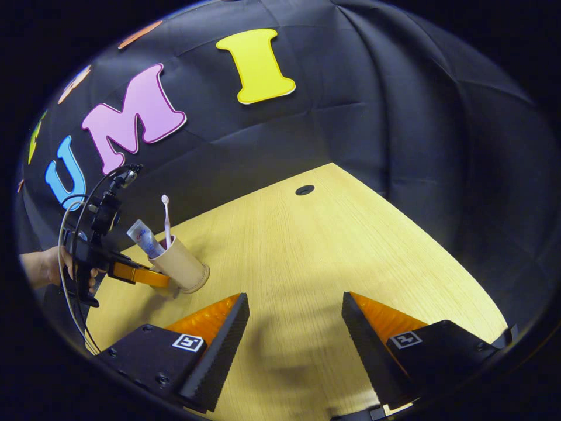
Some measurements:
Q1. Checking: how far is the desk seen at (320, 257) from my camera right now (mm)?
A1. Its depth is about 291 mm.

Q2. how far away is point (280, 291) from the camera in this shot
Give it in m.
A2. Its depth is about 0.259 m.

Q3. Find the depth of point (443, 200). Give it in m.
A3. Close to 0.382 m.

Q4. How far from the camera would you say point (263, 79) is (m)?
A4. Roughly 0.396 m.

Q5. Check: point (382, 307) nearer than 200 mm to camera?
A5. yes

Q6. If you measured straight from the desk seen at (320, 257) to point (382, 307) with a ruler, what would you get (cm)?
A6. roughly 19.2 cm

